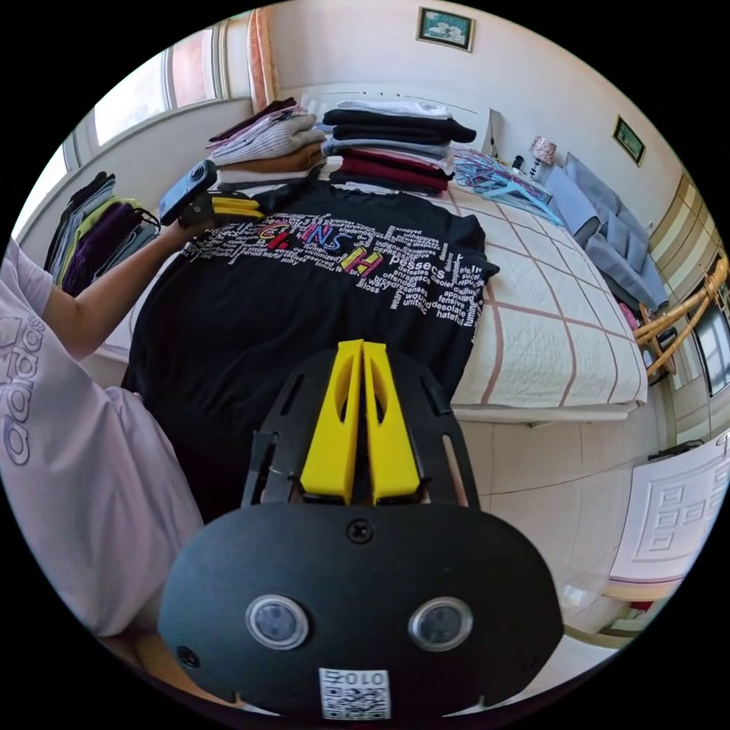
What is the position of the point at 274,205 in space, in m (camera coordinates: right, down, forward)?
(-0.209, -0.378, 0.375)

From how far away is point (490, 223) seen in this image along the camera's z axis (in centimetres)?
42.1

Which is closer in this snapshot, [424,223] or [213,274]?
[213,274]

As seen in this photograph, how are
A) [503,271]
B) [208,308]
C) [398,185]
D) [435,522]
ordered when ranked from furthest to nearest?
[398,185] > [503,271] > [208,308] > [435,522]

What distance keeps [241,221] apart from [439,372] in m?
0.512

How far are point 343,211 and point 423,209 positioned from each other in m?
0.178

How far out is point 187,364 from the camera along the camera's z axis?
0.825 feet

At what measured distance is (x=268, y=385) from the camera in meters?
0.244

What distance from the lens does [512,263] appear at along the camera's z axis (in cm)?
35.2

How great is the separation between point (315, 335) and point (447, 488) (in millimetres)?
236

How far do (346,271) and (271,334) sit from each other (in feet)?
0.469

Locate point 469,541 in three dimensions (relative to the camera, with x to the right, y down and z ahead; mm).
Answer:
(27, 44, 41)

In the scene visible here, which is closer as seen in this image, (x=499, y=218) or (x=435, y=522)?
(x=435, y=522)

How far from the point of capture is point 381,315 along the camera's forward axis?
0.899 feet

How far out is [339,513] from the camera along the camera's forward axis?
0.048 metres

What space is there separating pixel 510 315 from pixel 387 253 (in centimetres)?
22.6

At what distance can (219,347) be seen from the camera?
0.853 ft

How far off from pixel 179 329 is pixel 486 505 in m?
1.036

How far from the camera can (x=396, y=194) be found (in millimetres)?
430

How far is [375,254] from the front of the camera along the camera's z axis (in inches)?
12.44

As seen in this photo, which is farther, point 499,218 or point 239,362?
point 499,218

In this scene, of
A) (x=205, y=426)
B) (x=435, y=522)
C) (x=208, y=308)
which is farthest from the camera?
(x=208, y=308)

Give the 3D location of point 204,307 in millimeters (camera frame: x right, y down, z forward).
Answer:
(-257, -100, 273)
